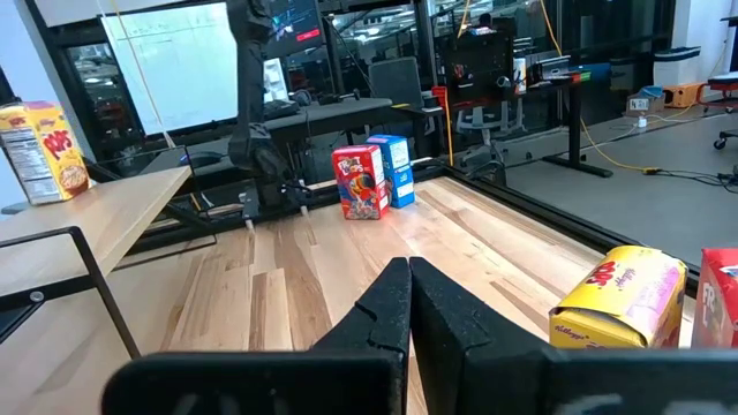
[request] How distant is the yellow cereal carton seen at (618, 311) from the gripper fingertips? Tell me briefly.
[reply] Roughly 11.7 cm.
